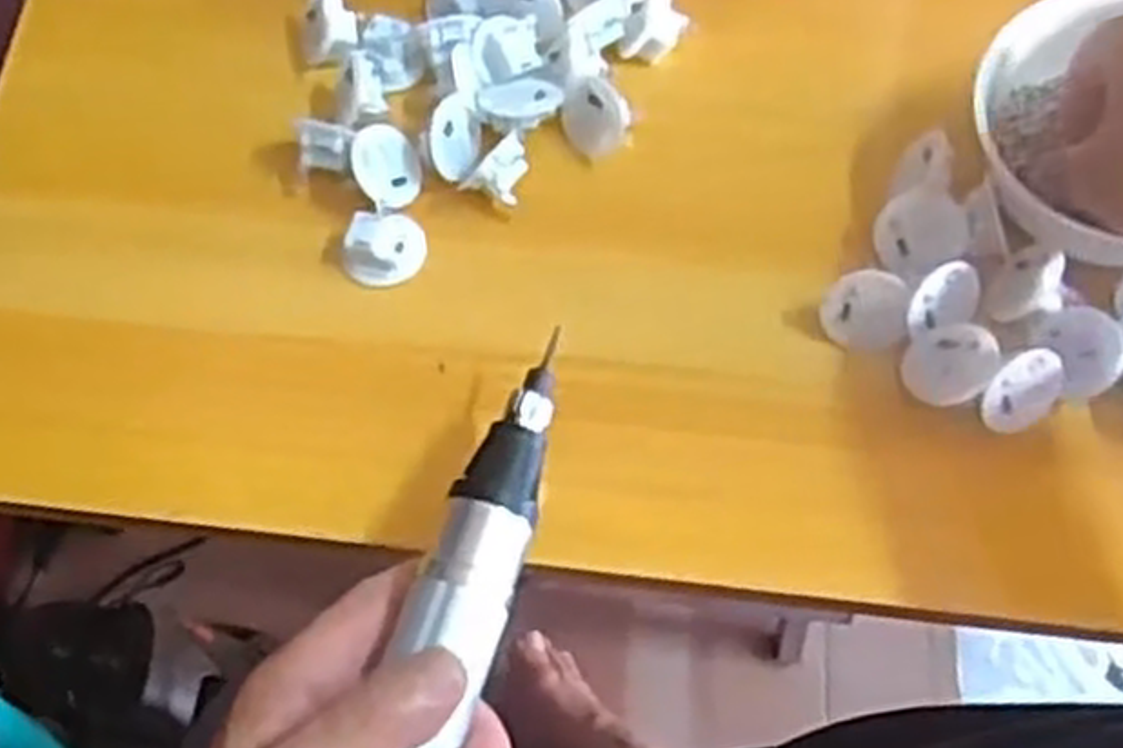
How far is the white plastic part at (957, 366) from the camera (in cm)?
50.5
